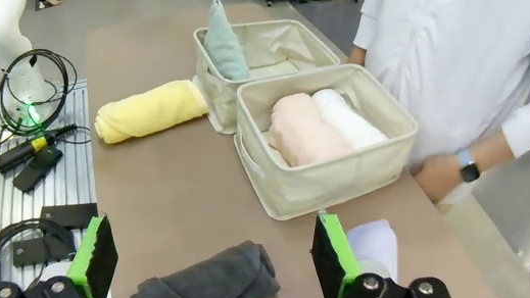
Let me know whether the yellow roll at pixel (146, 113) exceeds 8 inches in width. (yes/no)
no
Give the depth of the blue towel relative to the camera. [inches]
30.7 inches
What would a ruler say the yellow roll at pixel (146, 113) is, lengthwise? [inches]
9.0 inches
Please determine how far apart the blue towel at pixel (223, 47) and the yellow roll at pixel (146, 113) are. [inches]
8.4 inches
